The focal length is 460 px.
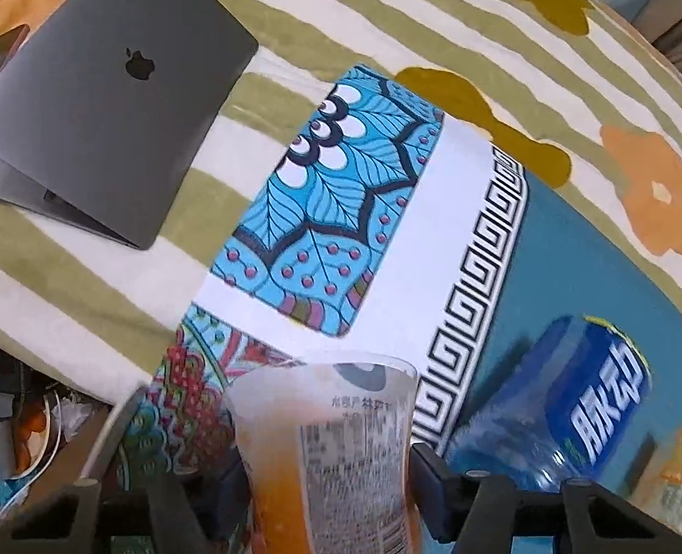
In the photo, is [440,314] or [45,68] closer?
[440,314]

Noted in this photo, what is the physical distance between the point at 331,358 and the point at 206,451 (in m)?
0.065

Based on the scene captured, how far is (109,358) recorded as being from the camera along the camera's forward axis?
0.392 metres

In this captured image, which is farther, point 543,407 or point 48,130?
point 48,130

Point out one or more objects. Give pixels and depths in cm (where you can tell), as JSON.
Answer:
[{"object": "laptop", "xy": [110, 85], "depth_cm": 34.7}, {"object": "orange-labelled clear cup", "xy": [331, 465]}]

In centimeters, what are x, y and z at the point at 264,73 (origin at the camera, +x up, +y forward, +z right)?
(23.7, 48.4, -8.5)

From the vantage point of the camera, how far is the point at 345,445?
0.110 metres

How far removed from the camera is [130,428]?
0.483 feet

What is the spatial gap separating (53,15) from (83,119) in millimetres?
110

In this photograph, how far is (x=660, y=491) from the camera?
18.0 centimetres

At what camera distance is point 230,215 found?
417 millimetres

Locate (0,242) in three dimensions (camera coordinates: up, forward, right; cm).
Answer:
(5.0, 36.3, -33.6)

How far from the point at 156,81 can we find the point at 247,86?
0.112m

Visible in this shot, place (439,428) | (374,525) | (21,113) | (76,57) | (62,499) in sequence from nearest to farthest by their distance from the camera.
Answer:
(62,499)
(374,525)
(439,428)
(21,113)
(76,57)

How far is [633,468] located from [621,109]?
0.680 metres

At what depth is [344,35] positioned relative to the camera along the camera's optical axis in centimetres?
53.1

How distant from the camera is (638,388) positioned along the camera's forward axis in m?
0.160

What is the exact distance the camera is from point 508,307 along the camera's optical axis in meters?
0.226
